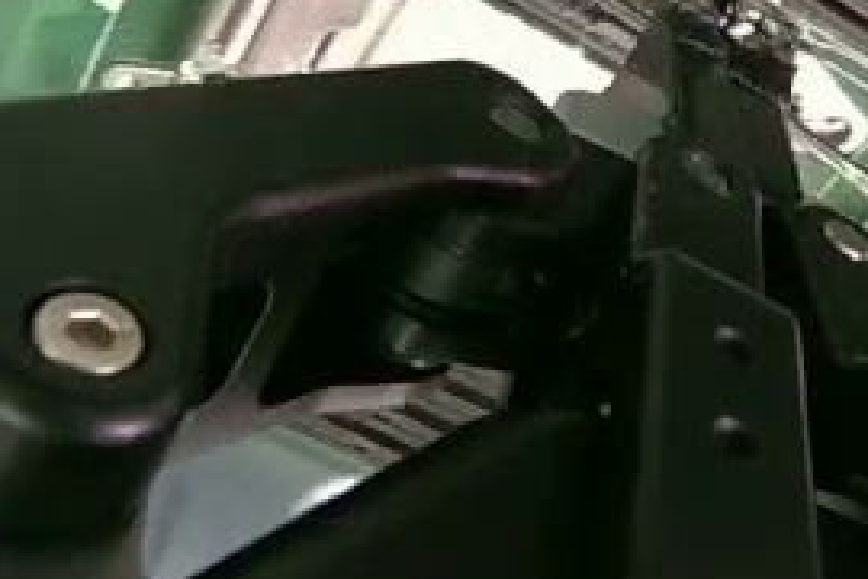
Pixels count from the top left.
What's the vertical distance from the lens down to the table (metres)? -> 0.160 m.
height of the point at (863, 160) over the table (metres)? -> 0.000 m.
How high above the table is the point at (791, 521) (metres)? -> 0.109 m.
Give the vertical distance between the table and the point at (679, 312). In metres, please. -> 0.091 m.
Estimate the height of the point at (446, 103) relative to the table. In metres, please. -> 0.070 m.
